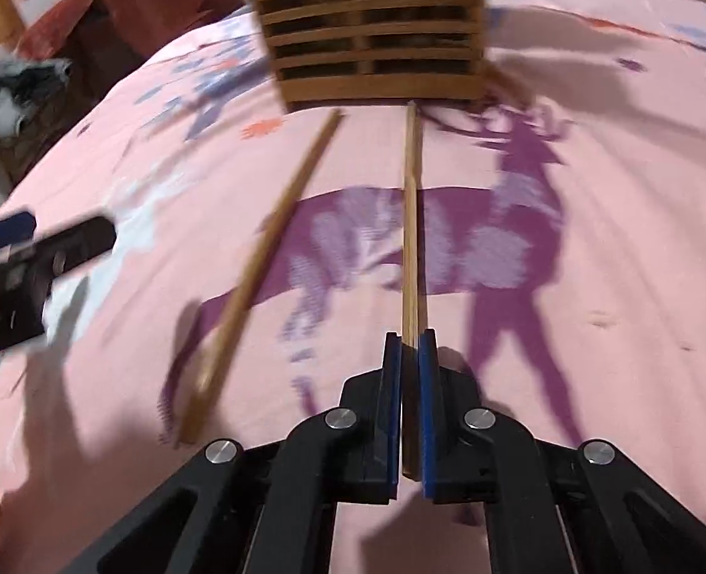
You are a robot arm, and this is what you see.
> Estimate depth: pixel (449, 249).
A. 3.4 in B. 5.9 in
B. 5.9 in
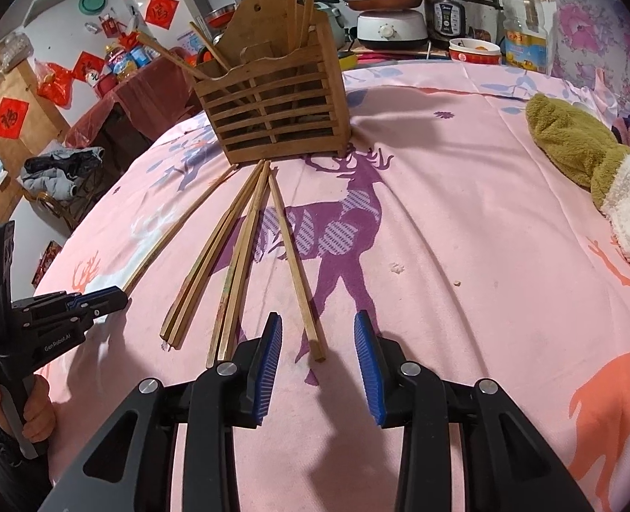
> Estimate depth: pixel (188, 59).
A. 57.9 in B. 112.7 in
A. 57.9 in
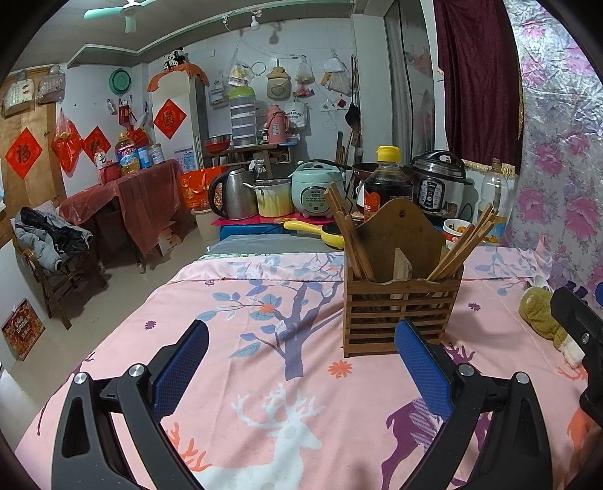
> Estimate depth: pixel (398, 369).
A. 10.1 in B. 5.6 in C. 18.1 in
A. 10.1 in
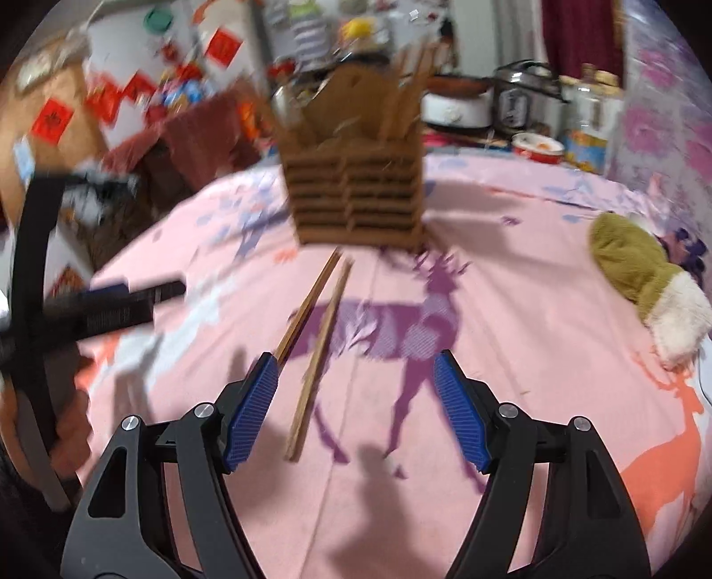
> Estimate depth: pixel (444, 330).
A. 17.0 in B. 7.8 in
B. 7.8 in
